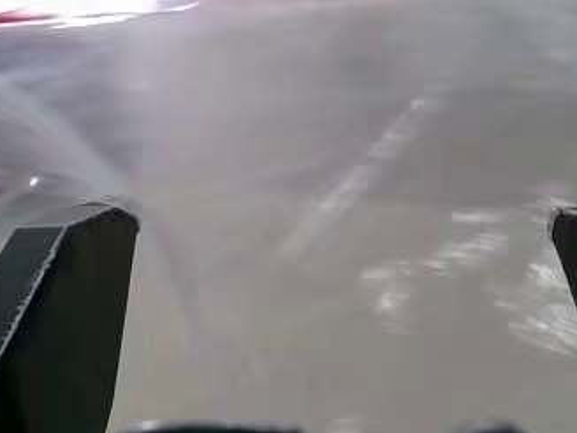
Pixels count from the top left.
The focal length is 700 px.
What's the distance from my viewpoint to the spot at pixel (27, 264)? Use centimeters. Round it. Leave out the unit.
7

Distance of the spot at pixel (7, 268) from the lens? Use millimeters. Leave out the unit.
73

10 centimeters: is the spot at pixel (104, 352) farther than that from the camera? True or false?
false

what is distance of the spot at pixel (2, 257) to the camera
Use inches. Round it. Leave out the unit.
3

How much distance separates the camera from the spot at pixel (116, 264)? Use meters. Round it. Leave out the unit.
0.09

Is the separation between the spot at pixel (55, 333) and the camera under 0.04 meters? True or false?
false

